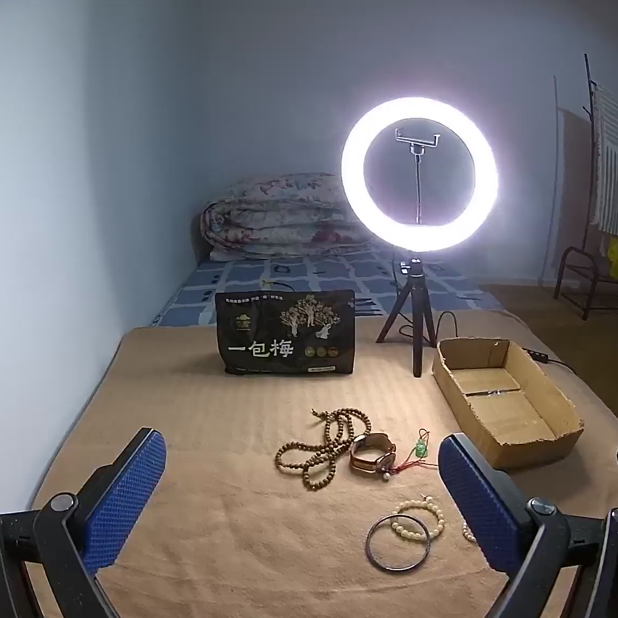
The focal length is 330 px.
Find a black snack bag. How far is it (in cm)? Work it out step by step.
Position in the image: (265, 331)
Endpoints: (217, 332), (354, 331)
Size in the image = sqrt((354 - 217)^2 + (332 - 331)^2) = 137 px
Real size ≈ 23.3 cm
Distance = focal length * real size / size in the image = 330 * 23.3 / 137 = 56.1 cm
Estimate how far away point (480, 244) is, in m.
1.779
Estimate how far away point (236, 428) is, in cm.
46.4
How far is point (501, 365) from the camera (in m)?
0.552
